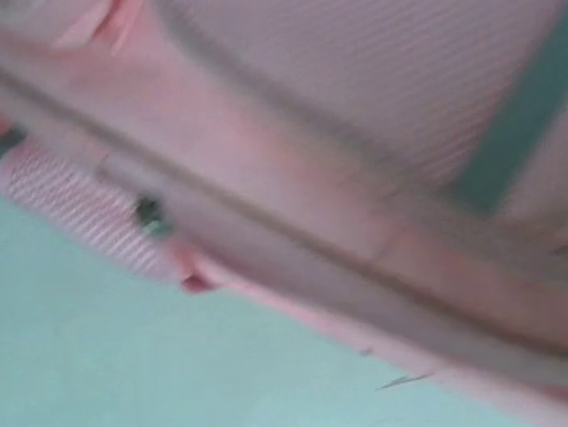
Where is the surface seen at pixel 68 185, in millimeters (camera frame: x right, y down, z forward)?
(-73, -9, 231)

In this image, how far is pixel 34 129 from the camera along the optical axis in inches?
7.69

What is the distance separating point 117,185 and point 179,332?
118 mm

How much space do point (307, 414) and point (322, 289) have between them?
12.1 centimetres

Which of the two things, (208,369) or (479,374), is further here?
(208,369)

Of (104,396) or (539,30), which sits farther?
(104,396)

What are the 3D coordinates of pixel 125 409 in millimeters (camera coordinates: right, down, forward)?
(-73, 91, 297)

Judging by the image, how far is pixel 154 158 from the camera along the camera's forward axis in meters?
0.17

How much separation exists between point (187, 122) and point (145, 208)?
2.6 centimetres

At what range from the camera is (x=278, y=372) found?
0.26 m

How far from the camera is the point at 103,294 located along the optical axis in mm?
305

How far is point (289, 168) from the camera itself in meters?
0.15

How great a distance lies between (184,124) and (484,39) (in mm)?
80

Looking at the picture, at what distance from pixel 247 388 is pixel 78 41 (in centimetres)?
15.4

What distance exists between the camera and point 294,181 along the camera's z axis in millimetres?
154

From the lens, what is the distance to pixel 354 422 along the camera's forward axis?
24.8cm

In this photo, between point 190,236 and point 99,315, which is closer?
point 190,236

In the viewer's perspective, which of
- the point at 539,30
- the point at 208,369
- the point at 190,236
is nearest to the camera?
the point at 539,30

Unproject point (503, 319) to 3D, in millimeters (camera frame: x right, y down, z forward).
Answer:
(48, 23, 135)

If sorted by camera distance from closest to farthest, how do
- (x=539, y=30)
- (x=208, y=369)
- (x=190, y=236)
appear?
1. (x=539, y=30)
2. (x=190, y=236)
3. (x=208, y=369)

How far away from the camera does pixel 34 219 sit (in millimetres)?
324

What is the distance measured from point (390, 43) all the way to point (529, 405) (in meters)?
0.09

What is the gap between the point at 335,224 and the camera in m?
0.15
